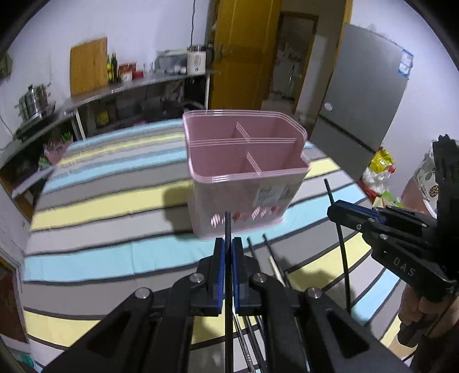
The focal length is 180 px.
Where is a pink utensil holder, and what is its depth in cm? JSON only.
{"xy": [247, 162], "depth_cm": 20.9}
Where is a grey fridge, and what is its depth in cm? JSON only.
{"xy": [362, 112], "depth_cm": 75.8}
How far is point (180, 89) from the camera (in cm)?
135.6
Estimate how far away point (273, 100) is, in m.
3.112
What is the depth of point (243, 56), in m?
1.289
